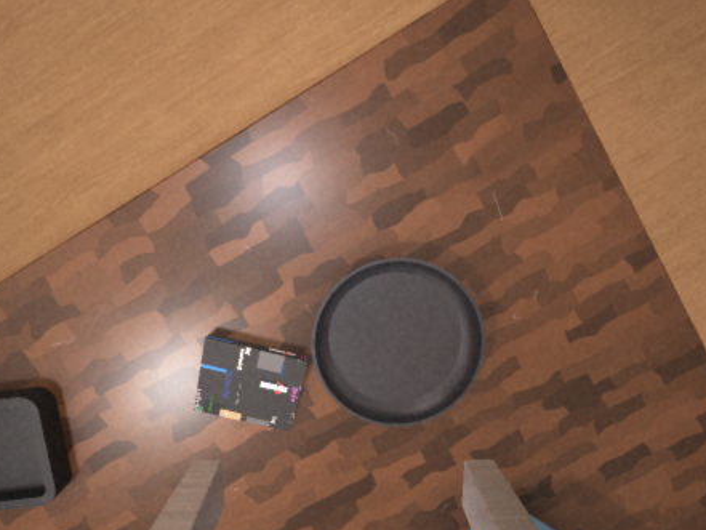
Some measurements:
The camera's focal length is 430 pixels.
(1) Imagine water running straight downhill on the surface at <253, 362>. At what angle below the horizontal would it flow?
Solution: 11 degrees.
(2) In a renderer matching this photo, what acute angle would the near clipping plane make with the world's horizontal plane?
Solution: 6 degrees.
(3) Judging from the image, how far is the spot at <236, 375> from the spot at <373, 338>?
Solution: 0.097 m.
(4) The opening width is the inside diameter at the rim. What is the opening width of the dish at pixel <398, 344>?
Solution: 0.108 m.
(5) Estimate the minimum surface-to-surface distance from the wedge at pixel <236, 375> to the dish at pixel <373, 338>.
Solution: 0.005 m.
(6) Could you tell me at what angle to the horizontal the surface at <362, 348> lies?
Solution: 0 degrees.
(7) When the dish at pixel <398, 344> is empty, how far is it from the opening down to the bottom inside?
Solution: 0.015 m.
